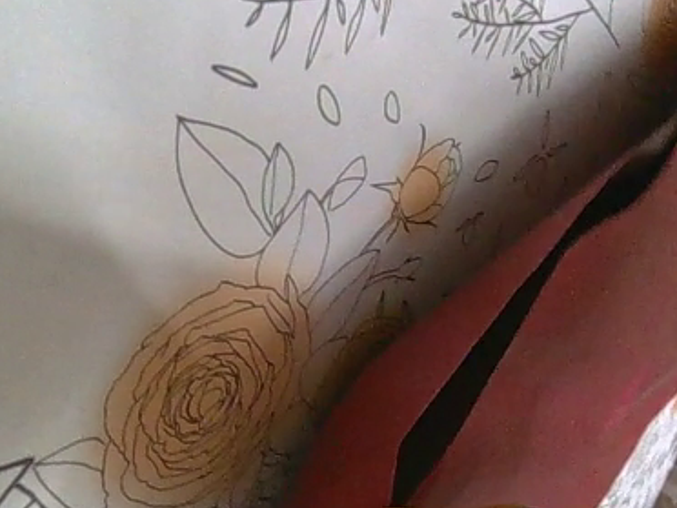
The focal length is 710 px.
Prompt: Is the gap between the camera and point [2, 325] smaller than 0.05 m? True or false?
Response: false

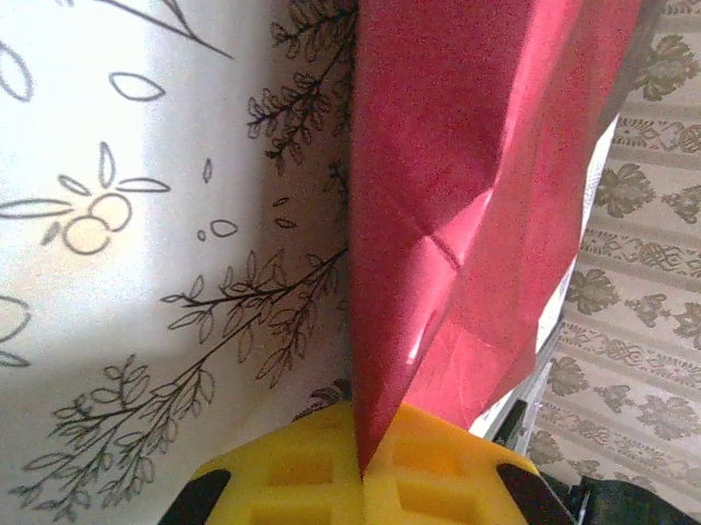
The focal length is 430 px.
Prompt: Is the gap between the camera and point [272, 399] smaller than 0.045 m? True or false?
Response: false

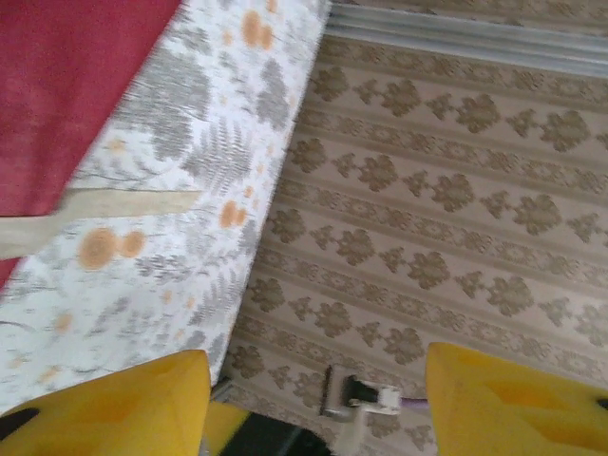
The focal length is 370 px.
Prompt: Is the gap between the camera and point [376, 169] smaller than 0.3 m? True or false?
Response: false

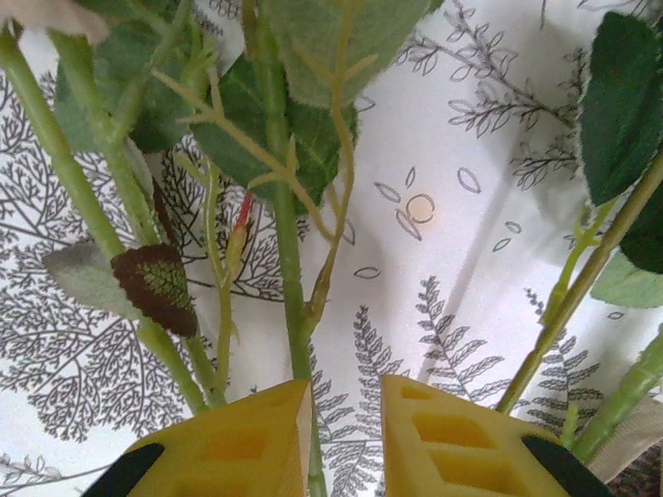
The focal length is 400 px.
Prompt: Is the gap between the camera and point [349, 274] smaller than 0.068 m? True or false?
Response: false

